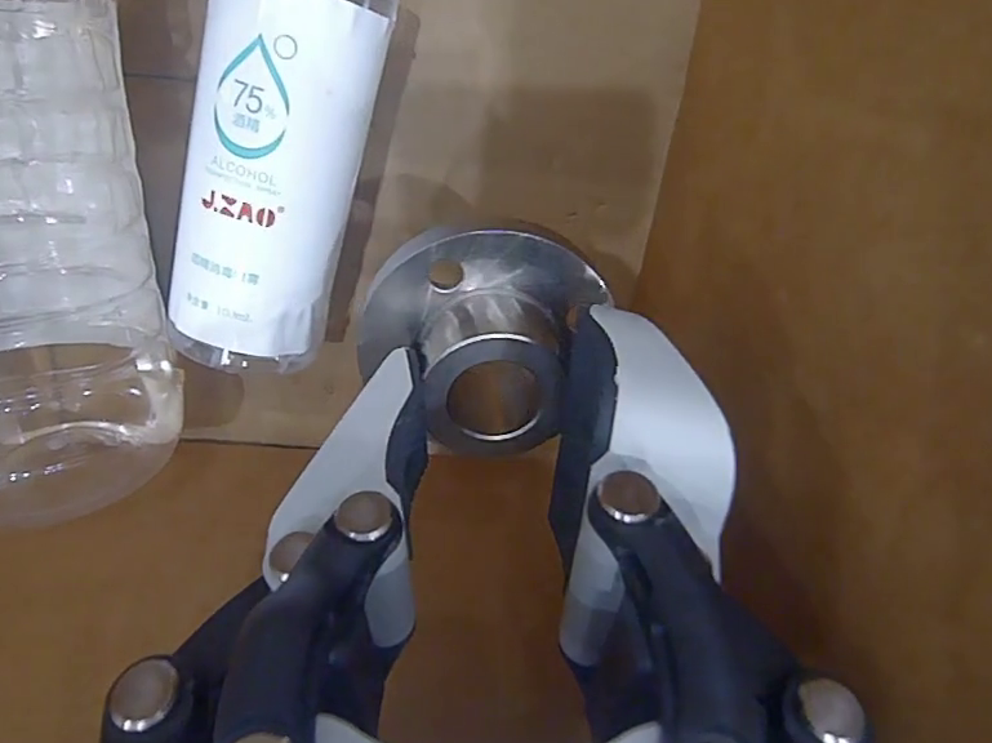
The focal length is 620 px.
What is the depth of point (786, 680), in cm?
7.1
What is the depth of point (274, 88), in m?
0.126
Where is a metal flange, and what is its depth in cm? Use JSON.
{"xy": [483, 303], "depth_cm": 12.8}
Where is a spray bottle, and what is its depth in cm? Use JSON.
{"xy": [299, 10], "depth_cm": 12.1}
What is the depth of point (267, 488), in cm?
19.3
